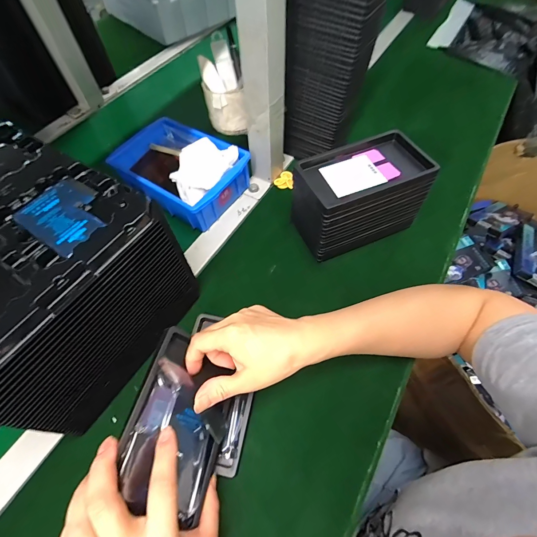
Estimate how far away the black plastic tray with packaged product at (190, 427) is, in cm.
29.2
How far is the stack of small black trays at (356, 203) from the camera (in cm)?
42.7
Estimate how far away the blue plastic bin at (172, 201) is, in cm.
50.1
